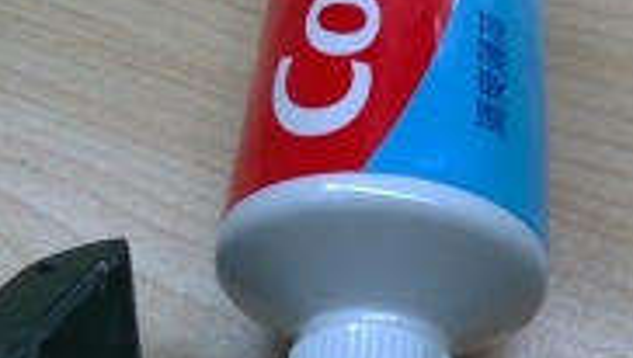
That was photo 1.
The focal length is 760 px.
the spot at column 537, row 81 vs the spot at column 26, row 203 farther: The spot at column 26, row 203
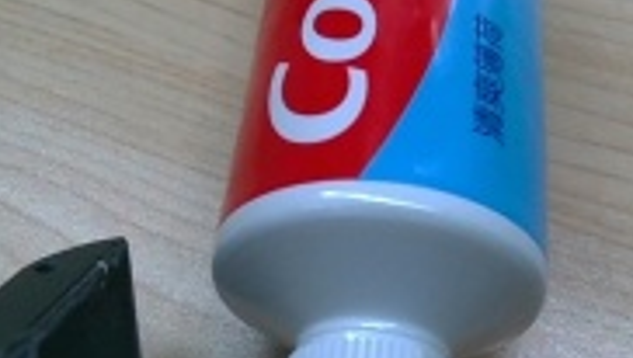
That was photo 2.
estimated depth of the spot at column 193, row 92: 5.1 inches
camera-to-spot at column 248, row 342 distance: 4.1 inches
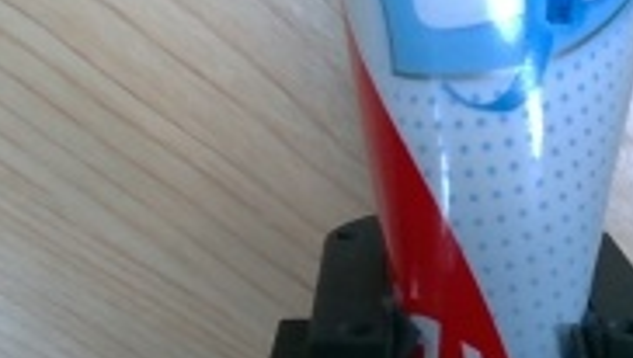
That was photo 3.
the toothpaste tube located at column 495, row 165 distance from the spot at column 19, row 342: 4.4 inches
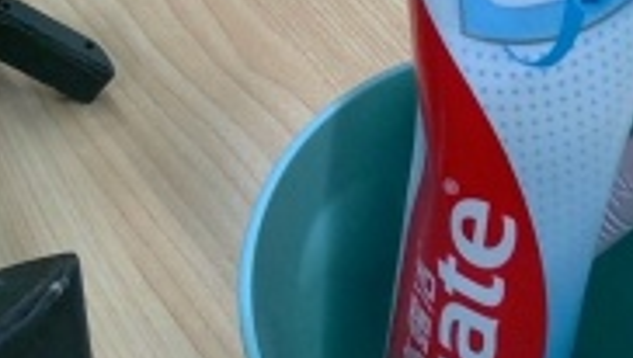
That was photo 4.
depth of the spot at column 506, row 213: 4.1 inches
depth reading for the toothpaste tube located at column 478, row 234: 4.2 inches
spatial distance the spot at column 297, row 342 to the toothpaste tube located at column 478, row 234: 1.9 inches
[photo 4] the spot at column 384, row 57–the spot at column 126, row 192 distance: 3.9 inches
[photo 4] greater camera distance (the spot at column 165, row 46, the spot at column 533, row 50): The spot at column 165, row 46
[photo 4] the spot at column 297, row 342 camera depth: 5.5 inches
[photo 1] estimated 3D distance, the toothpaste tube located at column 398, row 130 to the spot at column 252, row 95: 0.9 inches
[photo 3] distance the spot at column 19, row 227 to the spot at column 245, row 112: 1.9 inches
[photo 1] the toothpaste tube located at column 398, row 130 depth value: 3.0 inches
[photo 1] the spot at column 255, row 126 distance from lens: 3.4 inches
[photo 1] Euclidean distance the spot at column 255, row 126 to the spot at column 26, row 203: 2.1 inches
